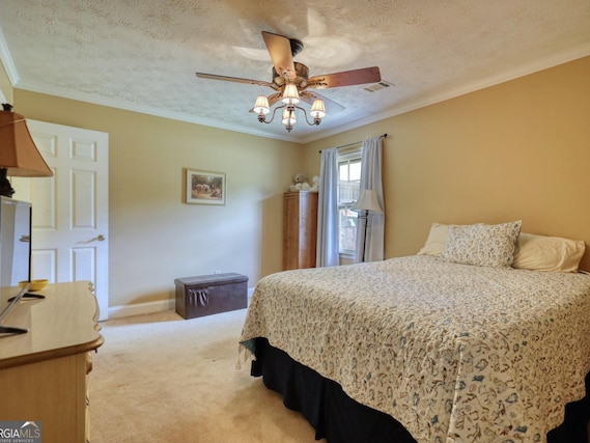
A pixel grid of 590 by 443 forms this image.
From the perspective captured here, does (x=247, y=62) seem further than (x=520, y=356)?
Yes

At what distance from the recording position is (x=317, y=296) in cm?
170

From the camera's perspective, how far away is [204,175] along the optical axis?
4190mm

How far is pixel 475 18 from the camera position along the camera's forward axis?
194 cm

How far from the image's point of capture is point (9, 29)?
7.32 feet

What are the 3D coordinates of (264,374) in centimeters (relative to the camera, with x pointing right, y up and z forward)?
(-21, -107, 214)

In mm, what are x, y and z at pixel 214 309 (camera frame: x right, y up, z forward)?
(-988, -1083, 3771)

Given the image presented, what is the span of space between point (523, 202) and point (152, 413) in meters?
3.25

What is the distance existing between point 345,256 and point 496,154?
89.0 inches

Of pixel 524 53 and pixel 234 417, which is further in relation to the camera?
pixel 524 53

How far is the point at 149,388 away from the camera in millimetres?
2163

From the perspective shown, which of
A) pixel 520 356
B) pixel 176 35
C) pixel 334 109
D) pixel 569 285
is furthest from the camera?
pixel 334 109

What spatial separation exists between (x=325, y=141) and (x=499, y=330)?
13.0 ft

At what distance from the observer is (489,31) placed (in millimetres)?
2068

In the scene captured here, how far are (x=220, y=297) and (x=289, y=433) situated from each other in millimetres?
2318

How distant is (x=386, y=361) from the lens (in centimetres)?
127

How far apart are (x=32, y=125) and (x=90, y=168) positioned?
0.59 meters

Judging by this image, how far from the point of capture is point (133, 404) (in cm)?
199

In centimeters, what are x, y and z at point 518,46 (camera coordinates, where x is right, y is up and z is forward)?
(170, 133, 222)

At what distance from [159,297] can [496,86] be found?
173 inches

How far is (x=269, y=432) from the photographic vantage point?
171cm

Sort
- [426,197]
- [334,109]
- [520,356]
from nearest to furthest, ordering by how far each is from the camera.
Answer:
[520,356] < [334,109] < [426,197]
